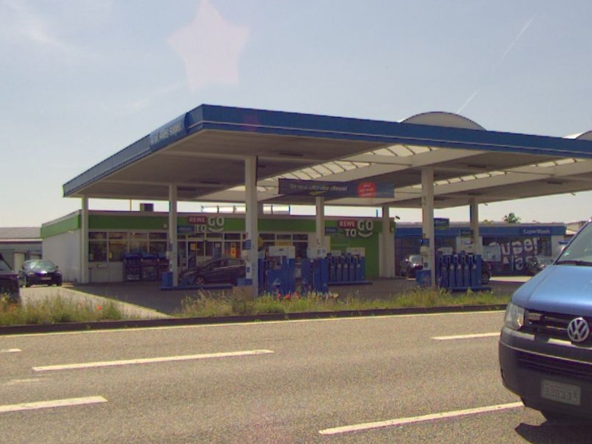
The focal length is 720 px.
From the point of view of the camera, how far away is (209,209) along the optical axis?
42052mm

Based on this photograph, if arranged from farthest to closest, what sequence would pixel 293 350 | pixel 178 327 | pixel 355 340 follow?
1. pixel 178 327
2. pixel 355 340
3. pixel 293 350

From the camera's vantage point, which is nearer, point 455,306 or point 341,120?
point 455,306

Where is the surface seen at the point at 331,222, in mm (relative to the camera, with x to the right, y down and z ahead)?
(1833, 25, 38232)

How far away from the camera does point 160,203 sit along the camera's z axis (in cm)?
4058

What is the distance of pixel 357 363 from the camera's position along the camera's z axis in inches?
309

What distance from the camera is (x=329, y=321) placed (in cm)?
1149

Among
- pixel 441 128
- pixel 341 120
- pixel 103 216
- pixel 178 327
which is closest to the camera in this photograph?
pixel 178 327

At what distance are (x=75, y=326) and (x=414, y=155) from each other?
21.4 meters

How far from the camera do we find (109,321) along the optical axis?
11.1 m

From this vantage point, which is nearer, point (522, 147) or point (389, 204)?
point (522, 147)

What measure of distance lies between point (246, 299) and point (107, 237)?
27334mm

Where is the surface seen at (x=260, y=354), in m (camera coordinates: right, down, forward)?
(-0.41, 1.43, 8.07)

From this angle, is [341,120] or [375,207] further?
[375,207]

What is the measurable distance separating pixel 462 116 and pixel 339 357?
18.6 meters

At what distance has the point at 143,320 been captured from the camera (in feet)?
36.6

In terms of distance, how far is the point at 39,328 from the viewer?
10.00 m

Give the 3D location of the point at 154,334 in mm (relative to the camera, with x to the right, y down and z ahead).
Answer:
(-1893, 1442, 9453)

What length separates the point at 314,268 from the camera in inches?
1074

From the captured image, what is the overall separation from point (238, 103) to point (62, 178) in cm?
2088

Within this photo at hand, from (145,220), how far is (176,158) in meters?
10.9

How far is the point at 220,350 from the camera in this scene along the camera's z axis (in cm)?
860

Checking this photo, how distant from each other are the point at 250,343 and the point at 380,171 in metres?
21.3
